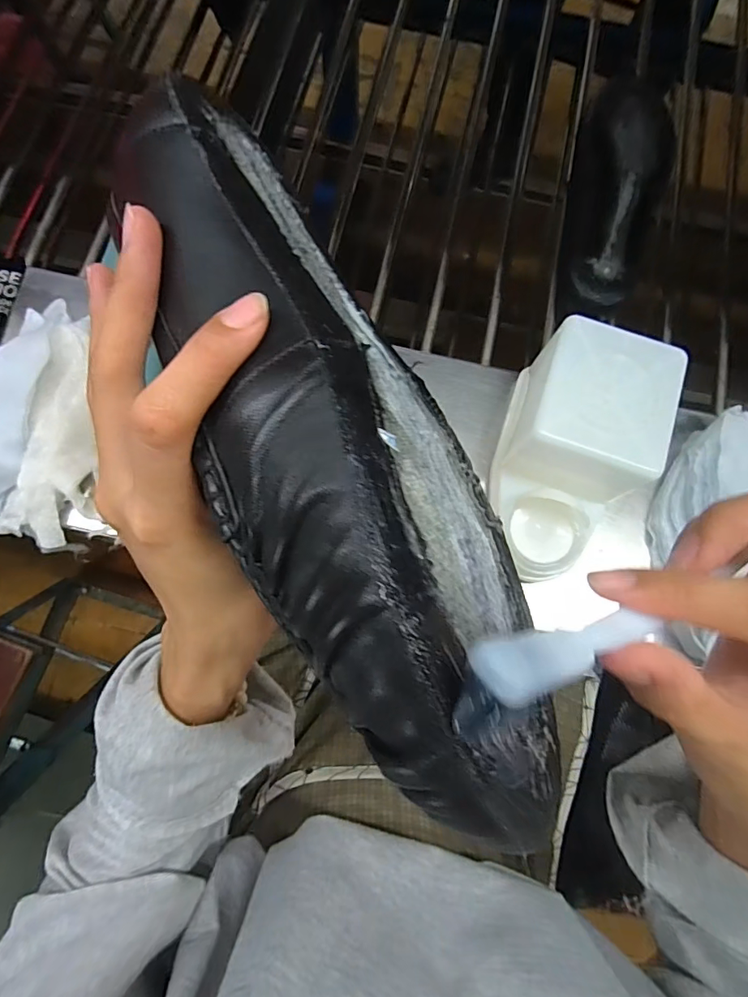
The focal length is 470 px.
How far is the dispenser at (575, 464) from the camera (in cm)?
37.5
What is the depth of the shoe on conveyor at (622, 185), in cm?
50.8
